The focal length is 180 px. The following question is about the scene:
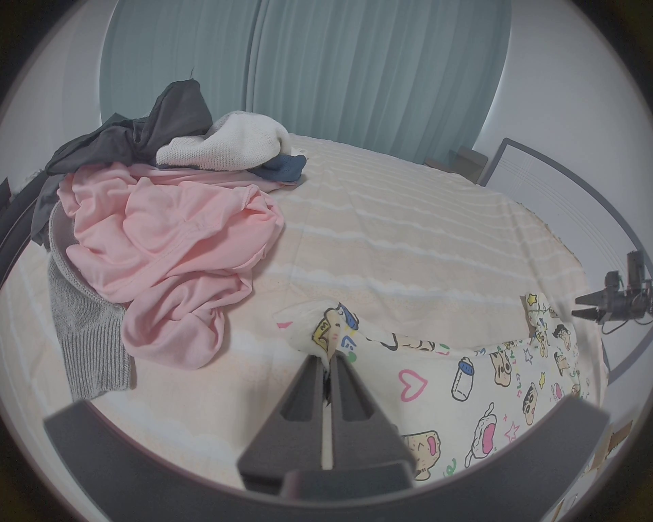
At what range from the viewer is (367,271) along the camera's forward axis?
19.3 centimetres

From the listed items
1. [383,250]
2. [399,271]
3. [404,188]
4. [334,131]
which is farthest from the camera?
[334,131]

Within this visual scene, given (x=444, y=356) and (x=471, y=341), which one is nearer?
(x=444, y=356)

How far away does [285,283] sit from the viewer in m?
0.162

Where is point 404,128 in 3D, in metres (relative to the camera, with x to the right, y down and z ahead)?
(0.562, -0.947, 1.008)

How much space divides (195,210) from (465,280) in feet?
1.126

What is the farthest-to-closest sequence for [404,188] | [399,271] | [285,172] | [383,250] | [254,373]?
[404,188]
[285,172]
[383,250]
[399,271]
[254,373]

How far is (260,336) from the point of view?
124 mm

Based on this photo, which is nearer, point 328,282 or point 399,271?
point 328,282

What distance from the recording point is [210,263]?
11.6 centimetres

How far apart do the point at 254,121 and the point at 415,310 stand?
12.43 inches

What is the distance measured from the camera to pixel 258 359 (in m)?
0.112

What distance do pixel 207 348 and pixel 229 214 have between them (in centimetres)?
11.1

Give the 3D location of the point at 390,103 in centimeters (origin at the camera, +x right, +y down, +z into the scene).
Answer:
(43.4, -105.1, 88.4)

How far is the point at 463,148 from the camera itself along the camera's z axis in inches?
42.62

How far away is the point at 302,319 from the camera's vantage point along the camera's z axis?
0.311ft

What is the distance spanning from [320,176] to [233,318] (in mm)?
349

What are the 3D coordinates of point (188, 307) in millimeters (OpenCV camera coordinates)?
(-93, 32, 98)

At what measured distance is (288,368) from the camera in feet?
0.366

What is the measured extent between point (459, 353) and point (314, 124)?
4.408ft

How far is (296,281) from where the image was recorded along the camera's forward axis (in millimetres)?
166

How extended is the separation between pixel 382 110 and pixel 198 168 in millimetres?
1294
